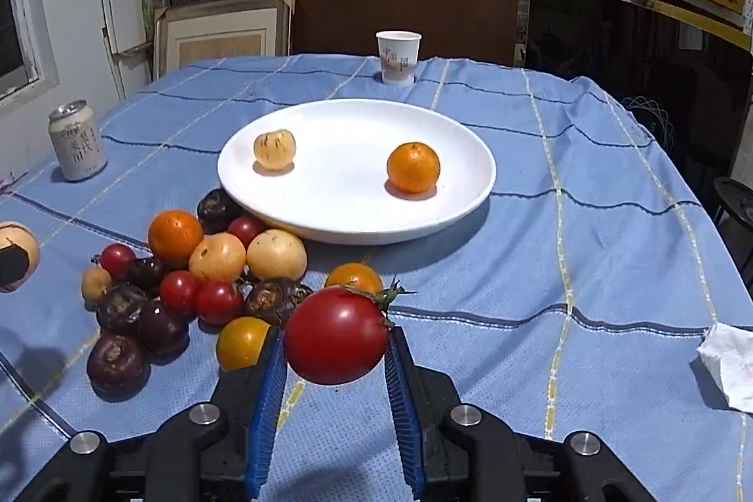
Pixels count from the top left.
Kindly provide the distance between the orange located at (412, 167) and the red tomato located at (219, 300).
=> About 19.3 cm.
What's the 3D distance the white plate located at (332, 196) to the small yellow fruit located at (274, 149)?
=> About 7.2 cm.
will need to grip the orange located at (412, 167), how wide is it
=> About 4.6 cm.
